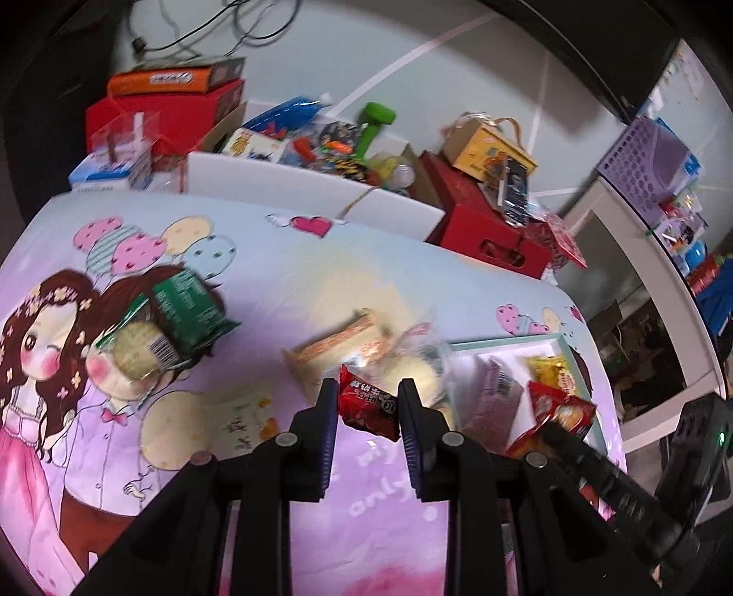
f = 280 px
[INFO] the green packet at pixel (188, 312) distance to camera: 20.3 cm.
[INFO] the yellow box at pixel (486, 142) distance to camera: 50.6 cm.
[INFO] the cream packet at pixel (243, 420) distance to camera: 18.2 cm.
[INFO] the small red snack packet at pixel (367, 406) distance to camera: 11.8 cm.
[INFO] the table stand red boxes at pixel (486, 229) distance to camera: 50.7 cm.
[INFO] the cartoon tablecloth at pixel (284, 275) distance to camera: 28.9 cm.
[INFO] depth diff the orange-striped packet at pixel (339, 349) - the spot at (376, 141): -36.0 cm.
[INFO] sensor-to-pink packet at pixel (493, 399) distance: 26.1 cm.
